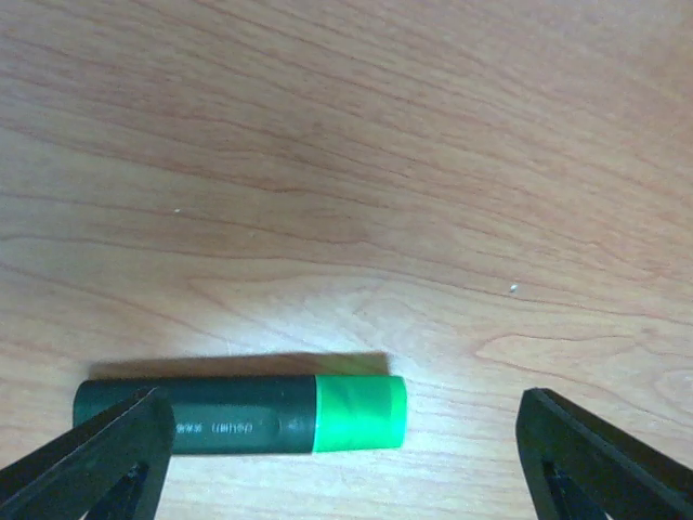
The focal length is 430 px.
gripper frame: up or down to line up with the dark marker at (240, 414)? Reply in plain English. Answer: In the gripper's frame, pointing straight at the dark marker at (240, 414) requires the gripper to move down.
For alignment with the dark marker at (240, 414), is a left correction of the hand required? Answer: Yep.
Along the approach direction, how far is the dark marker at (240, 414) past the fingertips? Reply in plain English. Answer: In the pointing direction, the distance still to close between the jaws and the dark marker at (240, 414) is 1.2in.
